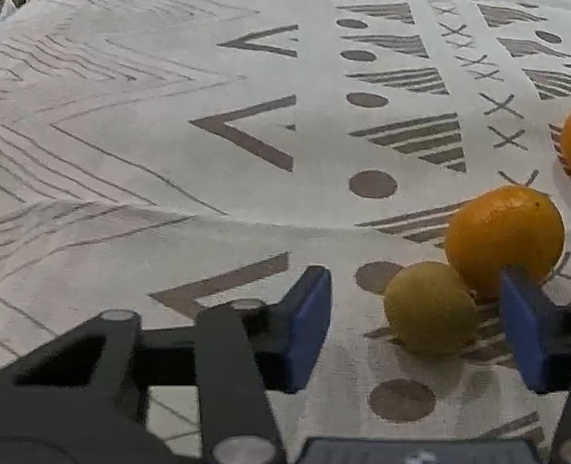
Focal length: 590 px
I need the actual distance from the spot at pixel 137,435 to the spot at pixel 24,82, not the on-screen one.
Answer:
24.6 centimetres
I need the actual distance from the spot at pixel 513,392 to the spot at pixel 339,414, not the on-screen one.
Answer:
5.2 centimetres
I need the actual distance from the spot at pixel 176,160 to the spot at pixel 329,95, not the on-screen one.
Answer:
7.8 centimetres
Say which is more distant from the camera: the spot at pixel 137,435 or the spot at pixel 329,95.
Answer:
The spot at pixel 329,95
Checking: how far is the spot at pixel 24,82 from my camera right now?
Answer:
26.6 centimetres
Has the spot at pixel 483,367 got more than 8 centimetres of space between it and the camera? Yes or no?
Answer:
Yes
